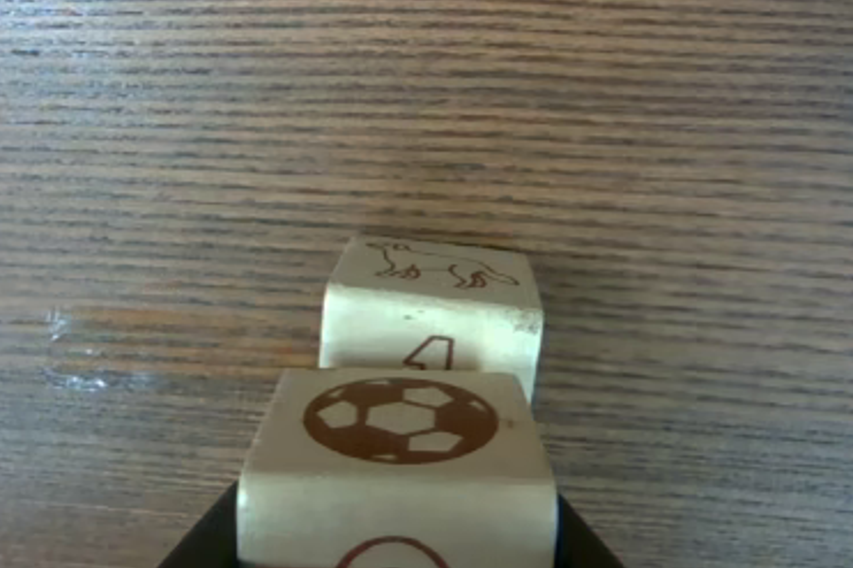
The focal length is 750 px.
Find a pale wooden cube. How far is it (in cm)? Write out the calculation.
Pixel: (394, 484)
Edge pixels: (245, 468), (553, 476)
Size in pixels = sqrt((553 - 245)**2 + (476 - 468)**2) = 308 px
Actual size ~ 3.1 cm
Distance from the camera = focal length * actual size / size in pixels = 750 * 3.1 / 308 = 7.5 cm
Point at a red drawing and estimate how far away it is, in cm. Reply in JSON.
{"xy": [410, 261], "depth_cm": 11.5}
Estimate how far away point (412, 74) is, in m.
0.123
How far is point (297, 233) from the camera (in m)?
0.133
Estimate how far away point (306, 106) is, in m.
0.126
